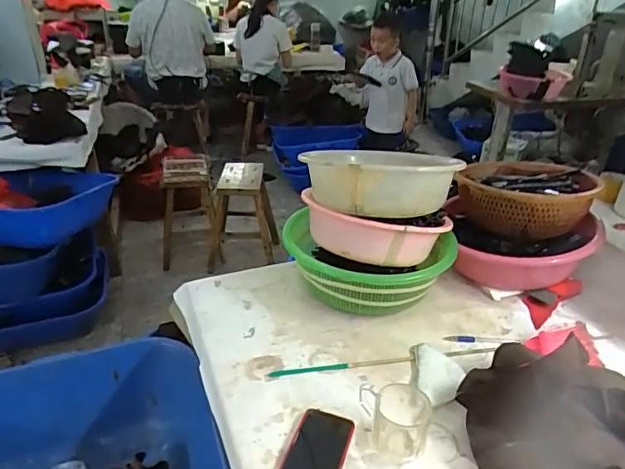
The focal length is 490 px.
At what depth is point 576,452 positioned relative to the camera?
59.7 centimetres

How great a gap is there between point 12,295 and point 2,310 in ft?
0.29

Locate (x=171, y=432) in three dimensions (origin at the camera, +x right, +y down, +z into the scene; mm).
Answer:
(-275, 388, 950)

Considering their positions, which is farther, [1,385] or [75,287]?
[75,287]

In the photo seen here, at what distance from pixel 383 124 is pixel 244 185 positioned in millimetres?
939

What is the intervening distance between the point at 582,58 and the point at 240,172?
1.68 meters

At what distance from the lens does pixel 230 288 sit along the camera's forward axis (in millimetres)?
1001

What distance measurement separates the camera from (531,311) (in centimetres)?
93.1

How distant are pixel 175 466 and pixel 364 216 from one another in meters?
0.58

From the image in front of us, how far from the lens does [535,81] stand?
2.20 metres

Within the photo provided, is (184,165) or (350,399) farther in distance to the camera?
(184,165)

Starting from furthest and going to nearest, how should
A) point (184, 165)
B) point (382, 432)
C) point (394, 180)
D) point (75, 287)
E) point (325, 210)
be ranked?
point (184, 165), point (75, 287), point (325, 210), point (394, 180), point (382, 432)

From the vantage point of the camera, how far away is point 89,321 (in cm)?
186.3

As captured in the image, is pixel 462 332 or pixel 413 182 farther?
pixel 462 332

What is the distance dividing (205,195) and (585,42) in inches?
77.50

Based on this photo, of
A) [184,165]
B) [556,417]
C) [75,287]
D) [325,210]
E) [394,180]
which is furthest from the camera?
[184,165]

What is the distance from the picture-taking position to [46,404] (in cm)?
89.9

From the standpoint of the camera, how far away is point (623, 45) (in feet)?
7.31

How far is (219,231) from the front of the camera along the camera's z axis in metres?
2.28

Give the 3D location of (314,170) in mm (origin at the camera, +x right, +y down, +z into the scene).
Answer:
(4, -112, 846)

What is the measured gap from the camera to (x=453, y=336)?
0.87 metres

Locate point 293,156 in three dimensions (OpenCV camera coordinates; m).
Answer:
(-0.118, -0.474, 2.941)

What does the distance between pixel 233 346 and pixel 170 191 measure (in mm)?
1577
